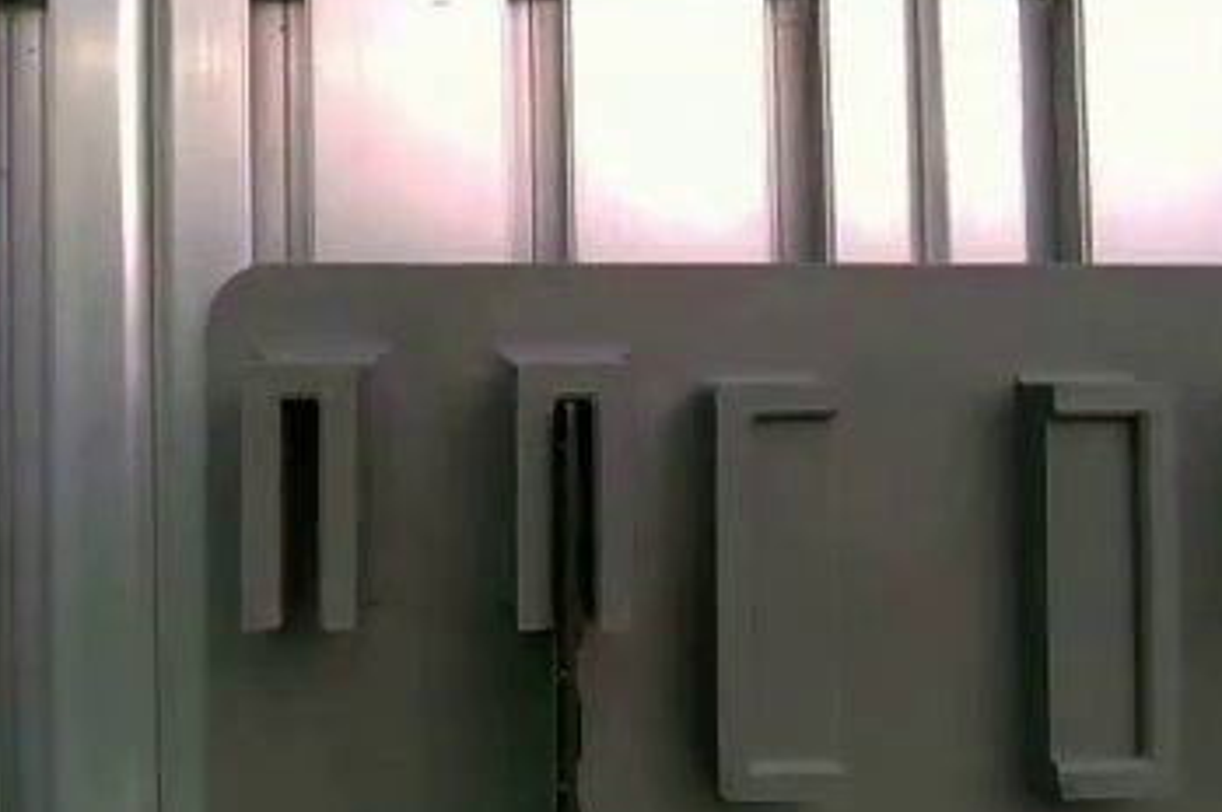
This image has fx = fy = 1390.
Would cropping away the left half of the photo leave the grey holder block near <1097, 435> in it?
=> Yes
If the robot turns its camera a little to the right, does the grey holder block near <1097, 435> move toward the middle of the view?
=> Yes
